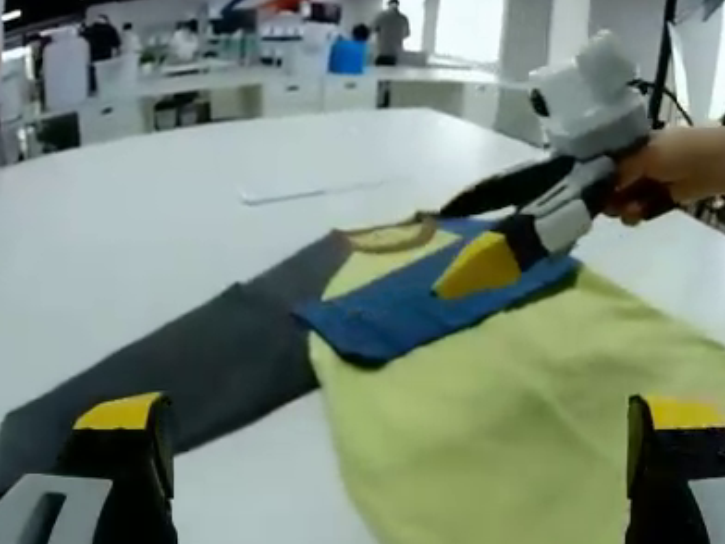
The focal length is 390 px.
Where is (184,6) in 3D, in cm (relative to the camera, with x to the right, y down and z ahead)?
(-295.5, -407.3, 470.8)

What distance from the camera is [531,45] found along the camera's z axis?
3226 millimetres

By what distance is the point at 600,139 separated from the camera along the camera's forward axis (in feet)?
0.69

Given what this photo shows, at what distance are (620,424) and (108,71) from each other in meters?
2.63

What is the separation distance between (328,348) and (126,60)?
2.40 m

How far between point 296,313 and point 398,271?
114mm

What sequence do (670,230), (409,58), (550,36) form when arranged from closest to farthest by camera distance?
(670,230) < (550,36) < (409,58)

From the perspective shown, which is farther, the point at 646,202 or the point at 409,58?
the point at 409,58

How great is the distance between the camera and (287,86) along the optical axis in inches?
87.18

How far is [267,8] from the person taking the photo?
199.04 inches

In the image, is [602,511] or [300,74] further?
[300,74]

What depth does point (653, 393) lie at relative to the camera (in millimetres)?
251

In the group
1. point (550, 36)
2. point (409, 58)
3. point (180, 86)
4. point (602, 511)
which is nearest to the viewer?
point (602, 511)

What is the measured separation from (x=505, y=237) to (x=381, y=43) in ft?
13.87

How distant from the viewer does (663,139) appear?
0.20 m

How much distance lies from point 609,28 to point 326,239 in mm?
4757

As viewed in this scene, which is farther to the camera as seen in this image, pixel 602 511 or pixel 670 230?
pixel 670 230

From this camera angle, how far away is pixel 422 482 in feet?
0.71

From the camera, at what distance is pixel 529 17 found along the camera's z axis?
3.13m

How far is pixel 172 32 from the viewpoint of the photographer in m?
4.71

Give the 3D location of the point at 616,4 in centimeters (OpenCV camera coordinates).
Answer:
(284.9, -300.5, 298.7)

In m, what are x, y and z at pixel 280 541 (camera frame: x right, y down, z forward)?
(-0.050, 0.154, 0.183)

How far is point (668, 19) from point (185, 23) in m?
6.31
